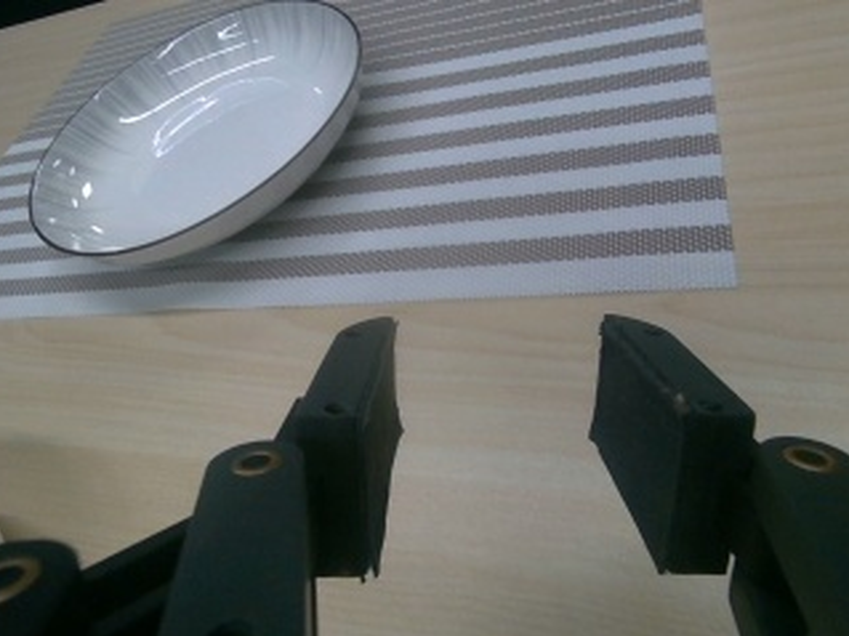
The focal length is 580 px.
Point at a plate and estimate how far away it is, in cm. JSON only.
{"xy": [198, 139], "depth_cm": 33.2}
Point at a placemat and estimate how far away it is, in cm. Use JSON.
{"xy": [517, 179], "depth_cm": 24.0}
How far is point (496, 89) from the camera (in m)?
0.277
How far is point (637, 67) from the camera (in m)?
0.255
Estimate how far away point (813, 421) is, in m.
0.157
